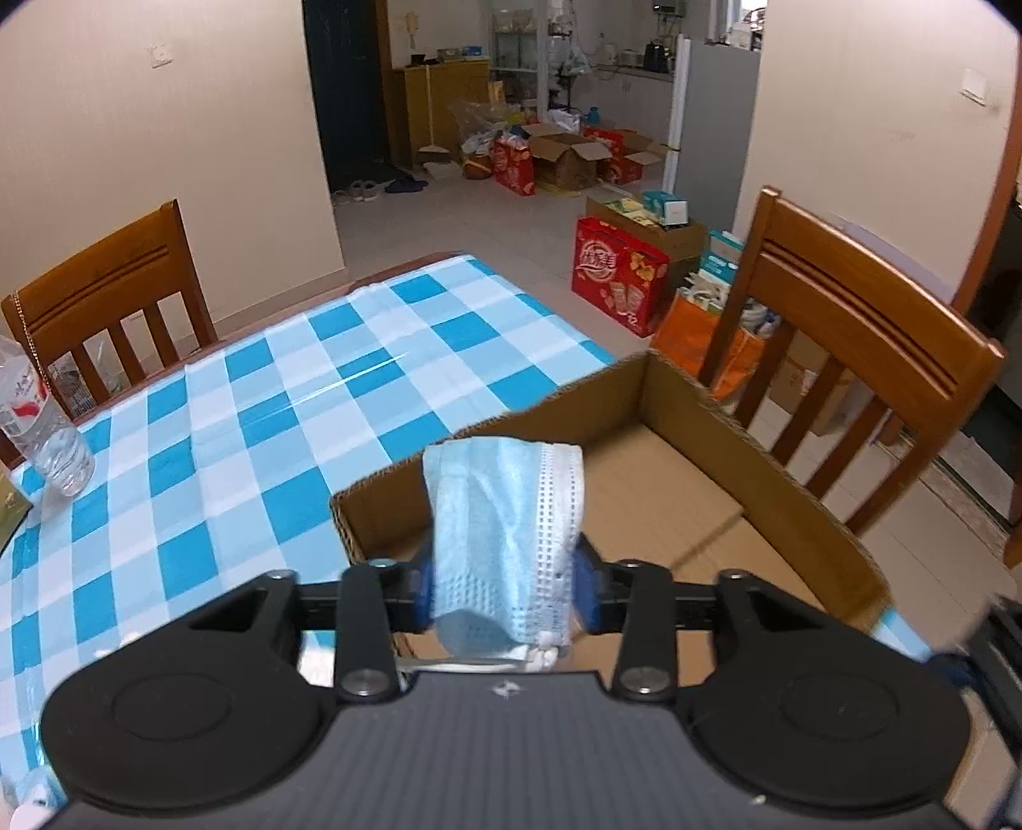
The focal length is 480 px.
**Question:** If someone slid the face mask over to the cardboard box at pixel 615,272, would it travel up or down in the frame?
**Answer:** Up.

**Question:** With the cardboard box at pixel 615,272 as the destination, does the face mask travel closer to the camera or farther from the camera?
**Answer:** Farther.

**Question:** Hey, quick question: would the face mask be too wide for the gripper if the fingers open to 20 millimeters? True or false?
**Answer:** True.

